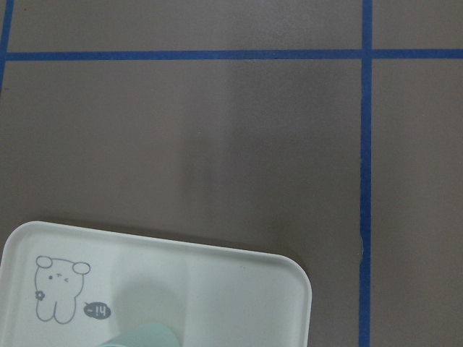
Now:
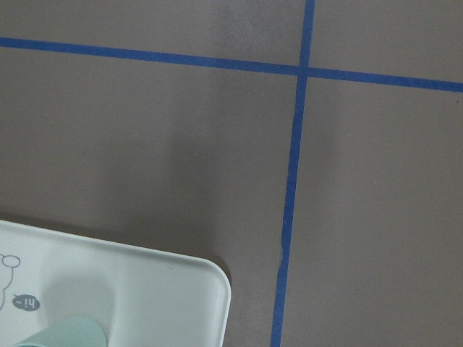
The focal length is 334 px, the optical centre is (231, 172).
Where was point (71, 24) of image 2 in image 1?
[130, 32]
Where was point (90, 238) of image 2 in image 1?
[160, 240]
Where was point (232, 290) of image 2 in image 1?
[312, 288]
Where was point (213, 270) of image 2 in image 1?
[288, 266]
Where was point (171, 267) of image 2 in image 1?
[244, 266]
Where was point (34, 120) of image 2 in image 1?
[99, 126]
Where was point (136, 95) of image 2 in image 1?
[197, 94]
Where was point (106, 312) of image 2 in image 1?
[179, 317]
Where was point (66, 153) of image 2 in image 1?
[131, 156]
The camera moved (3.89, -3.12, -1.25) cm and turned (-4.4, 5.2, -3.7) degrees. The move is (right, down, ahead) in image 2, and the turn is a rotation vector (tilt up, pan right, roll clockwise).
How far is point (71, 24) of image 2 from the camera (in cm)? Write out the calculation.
Match in image 1: (130, 32)
Lens distortion: small
Corrected for the turn = (130, 32) rotated by (4.4, -5.2, 3.7) degrees = (102, -12)
Disparity in y = -12 − 24 = -36 px
Pixels from centre = -12 − 172 = -184 px
Depth = (focal length × move down − pixels from centre × move ahead) / disparity = (334 × (-3.12) − (-184) × (-1.25)) / (-36) = (-1042.08 − 230) / (-36) = -1272.08 / (-36) = 35.3 cm
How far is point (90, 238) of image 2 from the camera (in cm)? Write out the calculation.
Match in image 1: (160, 240)
Lens distortion: small
Corrected for the turn = (160, 240) rotated by (4.4, -5.2, 3.7) degrees = (125, 209)
Disparity in x = 125 − 90 = 35 px
Pixels from centre = 125 − 231 = -106 px
Depth = (focal length × move right − pixels from centre × move ahead) / disparity = (334 × 3.89 − (-106) × (-1.25)) / 35 = (1299.26 − 132.5) / 35 = 1166.76 / 35 = 33.3 cm
